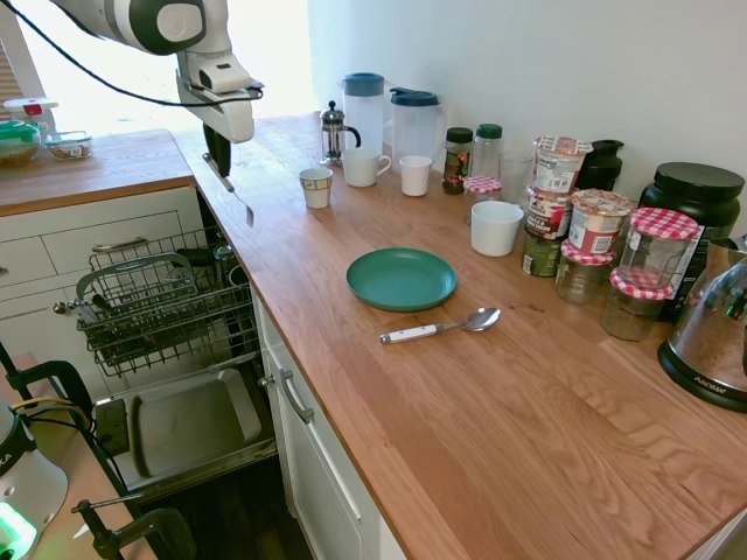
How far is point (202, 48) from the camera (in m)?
0.67
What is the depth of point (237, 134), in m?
0.72
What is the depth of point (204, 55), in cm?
67.9
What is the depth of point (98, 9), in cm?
59.3
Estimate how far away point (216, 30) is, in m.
0.67
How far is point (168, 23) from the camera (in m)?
0.59
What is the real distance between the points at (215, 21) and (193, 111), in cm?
17.4
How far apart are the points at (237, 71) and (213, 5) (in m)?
0.09
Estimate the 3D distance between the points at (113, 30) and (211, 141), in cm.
22.9
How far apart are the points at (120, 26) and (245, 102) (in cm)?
18.2
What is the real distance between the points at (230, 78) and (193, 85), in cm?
8.7
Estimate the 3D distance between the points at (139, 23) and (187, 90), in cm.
20.6
